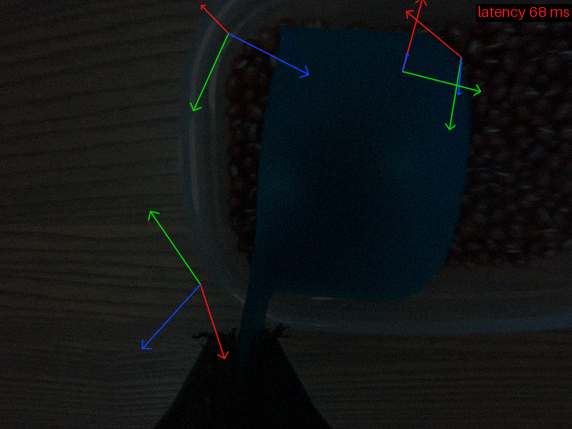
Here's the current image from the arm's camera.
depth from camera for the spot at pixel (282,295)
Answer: 203 millimeters
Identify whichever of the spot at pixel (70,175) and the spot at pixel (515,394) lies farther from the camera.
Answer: The spot at pixel (515,394)
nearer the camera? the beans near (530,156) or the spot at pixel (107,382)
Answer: The beans near (530,156)
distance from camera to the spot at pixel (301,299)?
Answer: 204 millimeters
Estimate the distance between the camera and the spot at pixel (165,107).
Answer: 182 millimeters
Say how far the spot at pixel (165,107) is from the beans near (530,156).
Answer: 168 millimeters
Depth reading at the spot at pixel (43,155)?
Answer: 184 millimeters
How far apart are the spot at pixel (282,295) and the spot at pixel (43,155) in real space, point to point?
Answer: 142 millimeters
